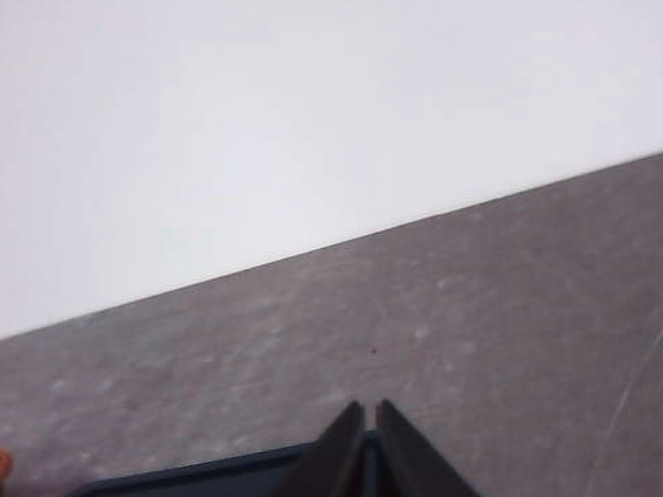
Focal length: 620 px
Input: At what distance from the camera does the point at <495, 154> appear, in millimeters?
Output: 709 millimeters
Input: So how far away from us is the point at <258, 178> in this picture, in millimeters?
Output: 775 millimeters
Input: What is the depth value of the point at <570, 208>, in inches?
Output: 24.2 inches
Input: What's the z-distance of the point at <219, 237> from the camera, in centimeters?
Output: 81.6 centimeters
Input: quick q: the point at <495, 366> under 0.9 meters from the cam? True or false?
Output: true
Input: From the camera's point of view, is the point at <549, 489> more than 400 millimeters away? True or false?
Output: false
